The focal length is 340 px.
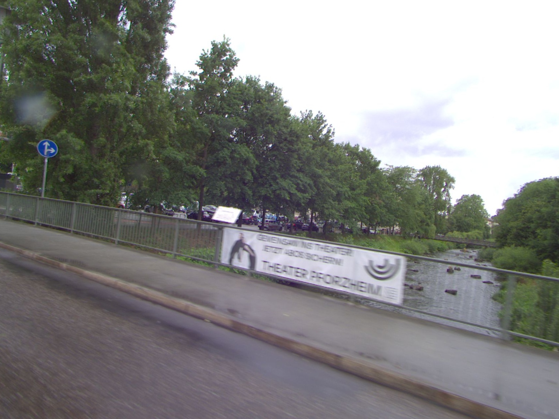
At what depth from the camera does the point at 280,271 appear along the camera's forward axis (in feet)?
23.1

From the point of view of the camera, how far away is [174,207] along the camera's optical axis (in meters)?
25.5

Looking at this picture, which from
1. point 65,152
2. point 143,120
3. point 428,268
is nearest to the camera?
point 428,268

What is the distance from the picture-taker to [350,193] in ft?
167

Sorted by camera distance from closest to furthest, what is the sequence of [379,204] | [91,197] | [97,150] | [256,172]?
[91,197]
[97,150]
[256,172]
[379,204]

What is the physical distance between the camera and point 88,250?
28.1ft

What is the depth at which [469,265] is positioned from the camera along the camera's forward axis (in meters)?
5.32

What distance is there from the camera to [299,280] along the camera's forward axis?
6818 mm

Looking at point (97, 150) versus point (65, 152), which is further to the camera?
point (97, 150)

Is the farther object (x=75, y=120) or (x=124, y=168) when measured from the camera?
(x=124, y=168)

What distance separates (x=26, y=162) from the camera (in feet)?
55.4

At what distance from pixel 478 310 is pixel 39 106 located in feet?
60.4

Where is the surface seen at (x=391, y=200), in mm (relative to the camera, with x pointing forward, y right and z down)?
(71079, 23113, -1798)

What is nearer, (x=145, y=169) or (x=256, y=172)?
(x=145, y=169)

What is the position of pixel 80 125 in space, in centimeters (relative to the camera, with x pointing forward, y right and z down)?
(1745, -1002, -406)

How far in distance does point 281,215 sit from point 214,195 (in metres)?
9.97

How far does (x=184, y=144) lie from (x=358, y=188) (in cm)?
3346

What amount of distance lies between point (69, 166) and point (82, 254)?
9669 mm

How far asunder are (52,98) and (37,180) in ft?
12.1

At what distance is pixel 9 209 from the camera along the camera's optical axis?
13298 millimetres

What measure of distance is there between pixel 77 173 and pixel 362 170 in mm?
52797

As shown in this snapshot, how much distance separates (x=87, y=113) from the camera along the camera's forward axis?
18110mm

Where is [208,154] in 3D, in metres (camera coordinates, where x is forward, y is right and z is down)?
(29.87, -6.12, -4.52)
